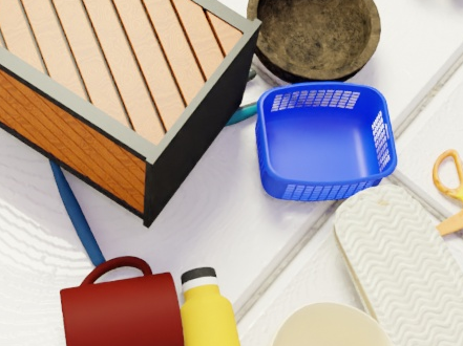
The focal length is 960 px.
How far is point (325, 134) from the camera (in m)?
0.799
